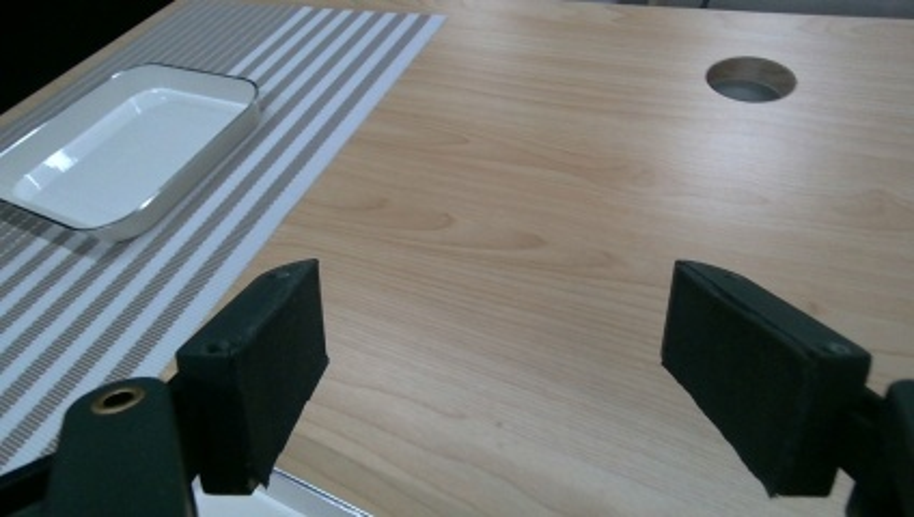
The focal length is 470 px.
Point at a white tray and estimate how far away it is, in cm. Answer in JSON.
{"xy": [123, 147], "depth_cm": 33.4}
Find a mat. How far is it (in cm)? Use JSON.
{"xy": [130, 300], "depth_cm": 24.6}
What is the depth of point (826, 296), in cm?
19.6
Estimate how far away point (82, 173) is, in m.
0.322
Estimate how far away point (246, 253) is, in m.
0.255
